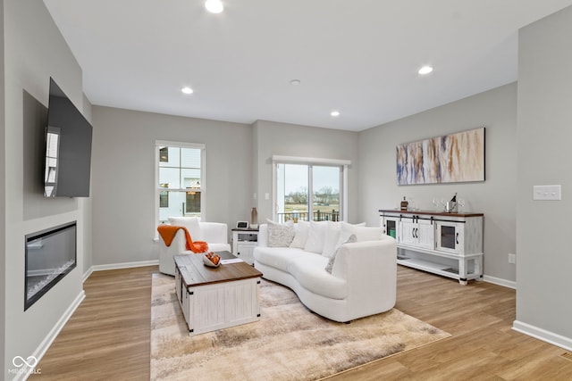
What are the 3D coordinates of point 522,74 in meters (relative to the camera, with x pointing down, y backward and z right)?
(-1.04, -2.62, 2.11)

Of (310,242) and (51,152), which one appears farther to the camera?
(310,242)

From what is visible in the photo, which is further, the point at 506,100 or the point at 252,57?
the point at 506,100

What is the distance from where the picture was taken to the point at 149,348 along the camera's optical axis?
92.3 inches

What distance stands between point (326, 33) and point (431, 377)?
2.82 metres

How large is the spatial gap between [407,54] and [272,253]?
2.87 m

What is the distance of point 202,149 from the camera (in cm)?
548

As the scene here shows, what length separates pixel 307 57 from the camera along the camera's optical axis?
122 inches

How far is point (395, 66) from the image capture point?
10.9 feet

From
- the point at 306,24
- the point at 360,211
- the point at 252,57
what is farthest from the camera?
the point at 360,211

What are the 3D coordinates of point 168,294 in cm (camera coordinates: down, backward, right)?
(125, -353, -141)

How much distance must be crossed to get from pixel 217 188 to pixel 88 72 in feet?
8.92

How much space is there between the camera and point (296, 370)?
2021 millimetres

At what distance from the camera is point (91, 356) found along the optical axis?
2227 mm

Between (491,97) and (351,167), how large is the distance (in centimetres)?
292

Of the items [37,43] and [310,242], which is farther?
[310,242]

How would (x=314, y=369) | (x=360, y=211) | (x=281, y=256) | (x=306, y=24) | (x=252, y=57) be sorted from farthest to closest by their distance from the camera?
(x=360, y=211) > (x=281, y=256) > (x=252, y=57) > (x=306, y=24) > (x=314, y=369)

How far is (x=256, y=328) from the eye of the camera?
265 cm

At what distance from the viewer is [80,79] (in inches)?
132

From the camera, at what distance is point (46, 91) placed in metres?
2.40

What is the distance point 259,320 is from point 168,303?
3.72ft

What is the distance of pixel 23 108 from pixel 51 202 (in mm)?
845

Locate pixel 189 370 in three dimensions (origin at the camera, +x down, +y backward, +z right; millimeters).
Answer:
(1242, -2021, -661)
